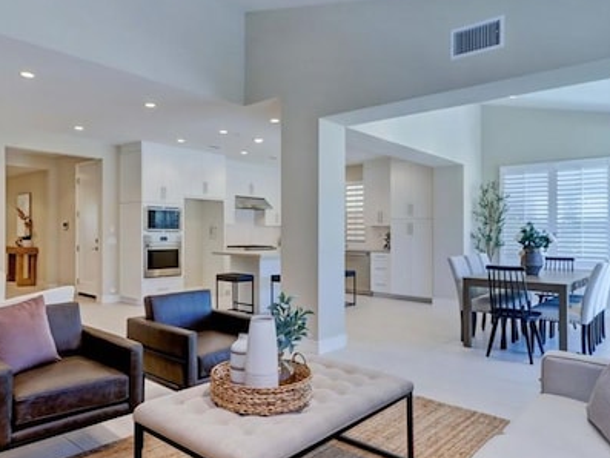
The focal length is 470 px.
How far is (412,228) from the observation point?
28.3ft

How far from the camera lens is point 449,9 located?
416 centimetres

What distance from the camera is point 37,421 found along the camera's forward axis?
2222mm

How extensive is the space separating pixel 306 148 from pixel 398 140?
6.06 ft

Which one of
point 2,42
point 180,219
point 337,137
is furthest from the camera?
point 180,219

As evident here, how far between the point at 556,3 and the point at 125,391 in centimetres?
401

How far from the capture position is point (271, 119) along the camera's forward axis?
6042 millimetres

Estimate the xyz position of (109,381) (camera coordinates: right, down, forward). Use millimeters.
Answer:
(-1095, 856, 2509)

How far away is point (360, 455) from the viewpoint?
267 cm

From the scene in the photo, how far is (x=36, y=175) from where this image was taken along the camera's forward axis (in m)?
9.71

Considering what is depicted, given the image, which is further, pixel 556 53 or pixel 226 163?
pixel 226 163

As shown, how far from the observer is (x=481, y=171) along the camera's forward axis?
27.9ft

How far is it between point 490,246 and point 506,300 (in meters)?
3.38

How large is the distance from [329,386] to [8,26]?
11.2 ft

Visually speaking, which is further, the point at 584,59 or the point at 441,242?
the point at 441,242

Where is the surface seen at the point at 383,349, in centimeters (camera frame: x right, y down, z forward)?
(83, 130, 511)

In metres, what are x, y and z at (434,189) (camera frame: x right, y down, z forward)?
(2.21, -0.68, 8.38)

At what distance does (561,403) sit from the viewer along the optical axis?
7.66 ft

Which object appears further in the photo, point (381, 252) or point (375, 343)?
point (381, 252)

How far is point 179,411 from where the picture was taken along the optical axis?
1998 mm

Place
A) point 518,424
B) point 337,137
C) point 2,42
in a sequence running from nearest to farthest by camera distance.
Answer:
point 518,424, point 2,42, point 337,137

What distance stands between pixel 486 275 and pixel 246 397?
14.6 ft

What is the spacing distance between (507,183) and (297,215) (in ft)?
15.6
